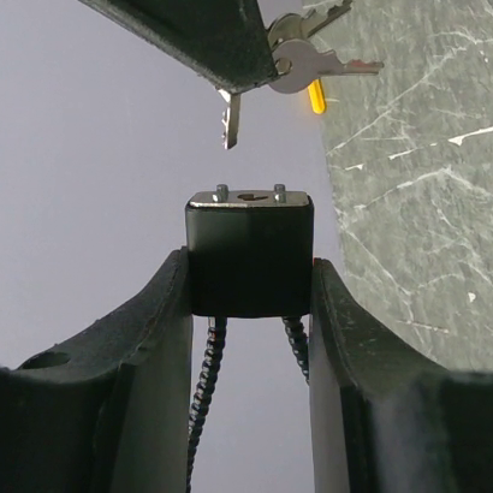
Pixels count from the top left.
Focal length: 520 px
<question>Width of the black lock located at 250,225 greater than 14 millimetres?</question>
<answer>Yep</answer>
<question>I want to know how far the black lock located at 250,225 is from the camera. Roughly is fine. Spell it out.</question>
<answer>One hundred thirty-two millimetres</answer>
